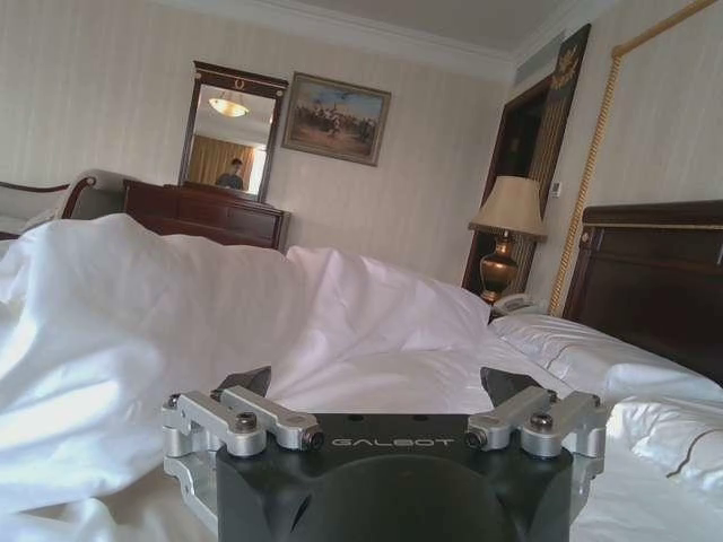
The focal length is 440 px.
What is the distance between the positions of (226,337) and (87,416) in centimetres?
11.0

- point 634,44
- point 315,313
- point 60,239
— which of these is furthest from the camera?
point 634,44

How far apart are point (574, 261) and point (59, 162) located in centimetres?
380.1

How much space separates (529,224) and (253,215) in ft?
6.141

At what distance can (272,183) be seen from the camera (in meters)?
3.632

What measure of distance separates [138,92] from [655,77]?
11.371 feet

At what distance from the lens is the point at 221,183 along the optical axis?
358.3 centimetres

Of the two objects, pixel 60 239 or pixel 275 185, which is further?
pixel 275 185

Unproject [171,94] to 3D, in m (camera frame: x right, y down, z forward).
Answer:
(-1.472, -1.440, 3.502)

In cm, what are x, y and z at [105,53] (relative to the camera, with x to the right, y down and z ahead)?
(-196.3, -173.8, 343.9)

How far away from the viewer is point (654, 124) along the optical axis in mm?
1771

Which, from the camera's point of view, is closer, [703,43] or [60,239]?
[60,239]

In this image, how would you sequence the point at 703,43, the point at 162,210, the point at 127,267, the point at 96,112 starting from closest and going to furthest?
the point at 127,267
the point at 703,43
the point at 162,210
the point at 96,112

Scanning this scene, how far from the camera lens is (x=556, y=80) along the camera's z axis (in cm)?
269.3

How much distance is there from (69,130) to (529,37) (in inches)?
142.00

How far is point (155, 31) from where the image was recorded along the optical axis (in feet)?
11.275

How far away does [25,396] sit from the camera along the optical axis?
0.669 feet

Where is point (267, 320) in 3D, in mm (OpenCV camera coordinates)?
(-82, 42, 411)

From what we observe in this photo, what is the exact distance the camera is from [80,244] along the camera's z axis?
0.225 metres

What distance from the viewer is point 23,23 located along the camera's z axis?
3.384 metres

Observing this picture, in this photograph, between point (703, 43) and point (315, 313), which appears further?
point (703, 43)

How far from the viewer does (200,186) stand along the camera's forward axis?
3.573 metres

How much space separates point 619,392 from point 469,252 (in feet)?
8.859
